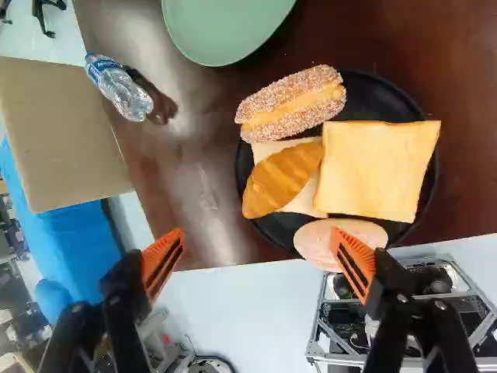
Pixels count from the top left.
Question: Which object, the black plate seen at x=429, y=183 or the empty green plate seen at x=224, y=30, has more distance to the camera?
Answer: The empty green plate.

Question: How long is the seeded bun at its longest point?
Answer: Roughly 12.4 centimeters at its longest.

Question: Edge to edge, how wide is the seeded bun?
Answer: 5.9 centimeters wide.

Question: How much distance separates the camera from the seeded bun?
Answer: The seeded bun sits about 19.9 centimeters away.

